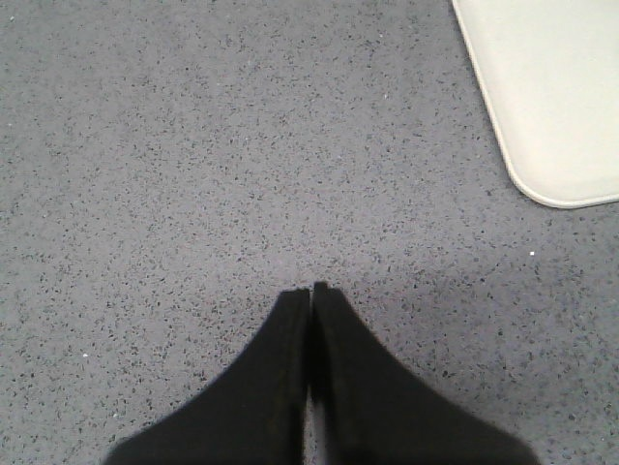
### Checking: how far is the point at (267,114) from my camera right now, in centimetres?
It's roughly 38.2 centimetres from the lens.

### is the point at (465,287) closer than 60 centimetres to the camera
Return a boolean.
true

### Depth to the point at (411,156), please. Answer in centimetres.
Maybe 34.3 centimetres.

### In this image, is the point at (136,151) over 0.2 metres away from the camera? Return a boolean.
true

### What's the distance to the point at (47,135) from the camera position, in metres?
It's 0.416 metres away.

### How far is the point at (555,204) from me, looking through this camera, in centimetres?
The camera is 30.4 centimetres from the point at (555,204).

